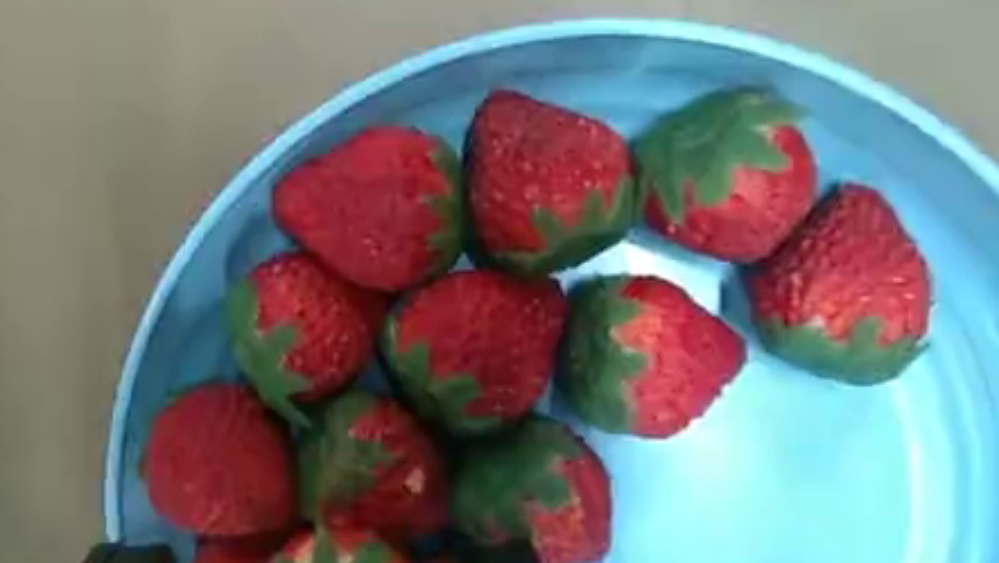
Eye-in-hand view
(1) On which side should I place a label so it sits over the dark red strawberry at (724,163), left or right?
Solution: Right
(2) Someone sharing the camera's viewpoint is told to glance toward the dark red strawberry at (724,163). With 12 o'clock straight ahead, should they glance nearer 3 o'clock or 9 o'clock?
Solution: 3 o'clock
(3) Suppose a robot must pull the blue bowl at (900,523), not push it, so it ends up further off-centre in the image. Which side of the blue bowl at (900,523) should the gripper hold, left or right?
Solution: Right
